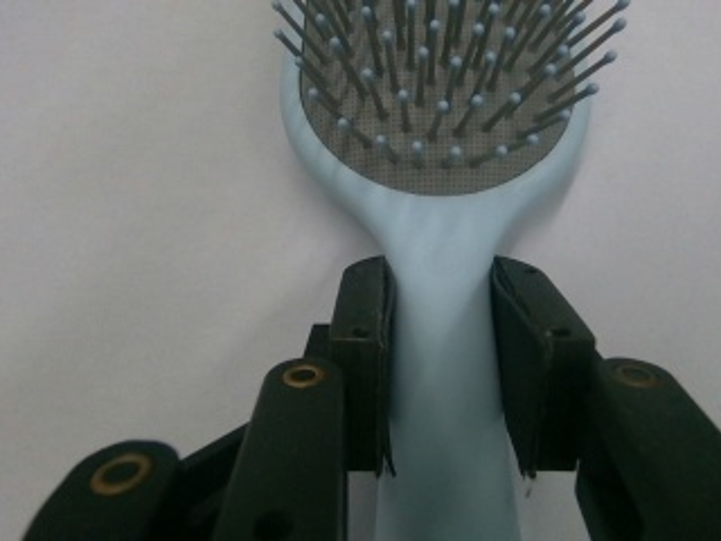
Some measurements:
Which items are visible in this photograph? A light blue hairbrush and a black robotic gripper are visible against a plain, pale surface.
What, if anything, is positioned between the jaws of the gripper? The handle of a light blue hairbrush is positioned between the jaws of the gripper.
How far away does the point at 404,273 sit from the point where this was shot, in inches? 3.6
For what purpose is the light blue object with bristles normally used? It is normally used for brushing and detangling hair.
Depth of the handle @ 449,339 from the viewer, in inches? 3.5
